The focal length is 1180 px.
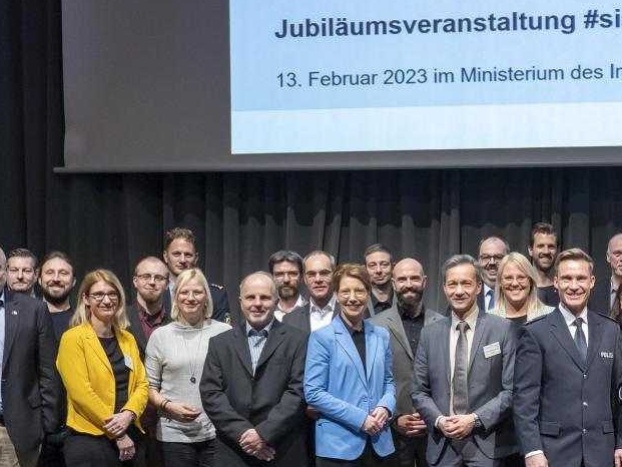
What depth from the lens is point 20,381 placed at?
4.73m

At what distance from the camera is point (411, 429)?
4.48m

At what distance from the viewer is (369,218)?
6.29 meters

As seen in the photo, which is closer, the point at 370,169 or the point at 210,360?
the point at 210,360

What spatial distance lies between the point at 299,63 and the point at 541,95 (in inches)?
47.9

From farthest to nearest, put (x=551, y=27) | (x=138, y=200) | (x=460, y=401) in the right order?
(x=138, y=200)
(x=551, y=27)
(x=460, y=401)

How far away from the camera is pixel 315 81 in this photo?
19.4 ft

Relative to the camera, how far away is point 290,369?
437 cm

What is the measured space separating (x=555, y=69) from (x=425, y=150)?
2.46 feet

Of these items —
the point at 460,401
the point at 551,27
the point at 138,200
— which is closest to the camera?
the point at 460,401

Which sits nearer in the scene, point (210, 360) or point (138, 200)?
point (210, 360)

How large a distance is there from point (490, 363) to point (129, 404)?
134 cm

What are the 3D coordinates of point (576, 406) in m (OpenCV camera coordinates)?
(0.89, 0.59, 3.89)

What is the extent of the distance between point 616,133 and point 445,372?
1711 millimetres

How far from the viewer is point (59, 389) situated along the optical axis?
4.74 metres

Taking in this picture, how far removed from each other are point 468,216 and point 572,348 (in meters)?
2.27

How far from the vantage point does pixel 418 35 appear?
5707 mm

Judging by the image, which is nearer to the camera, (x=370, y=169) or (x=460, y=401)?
(x=460, y=401)

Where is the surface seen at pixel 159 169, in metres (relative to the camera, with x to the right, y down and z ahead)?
(-0.74, -0.32, 6.27)

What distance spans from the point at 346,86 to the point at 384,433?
6.92 feet

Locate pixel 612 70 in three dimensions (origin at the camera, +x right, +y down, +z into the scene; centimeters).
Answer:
(141, -77, 541)

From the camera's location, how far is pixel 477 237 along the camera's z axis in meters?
6.12

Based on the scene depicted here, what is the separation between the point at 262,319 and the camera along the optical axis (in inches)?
175
